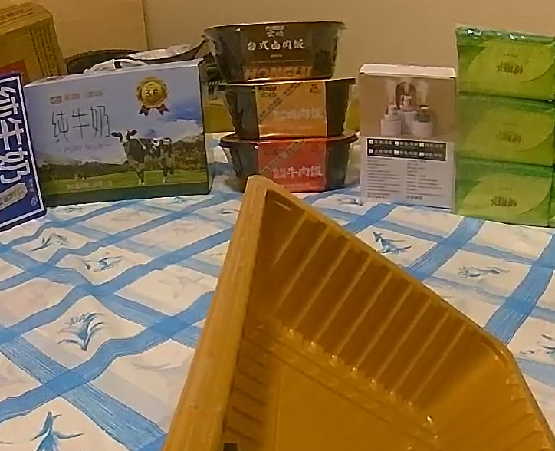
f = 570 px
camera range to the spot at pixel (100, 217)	785 millimetres
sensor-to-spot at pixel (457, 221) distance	710 millimetres
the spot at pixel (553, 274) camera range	563 millimetres
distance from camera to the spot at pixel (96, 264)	617 millimetres
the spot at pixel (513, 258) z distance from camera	600 millimetres
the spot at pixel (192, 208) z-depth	803 millimetres
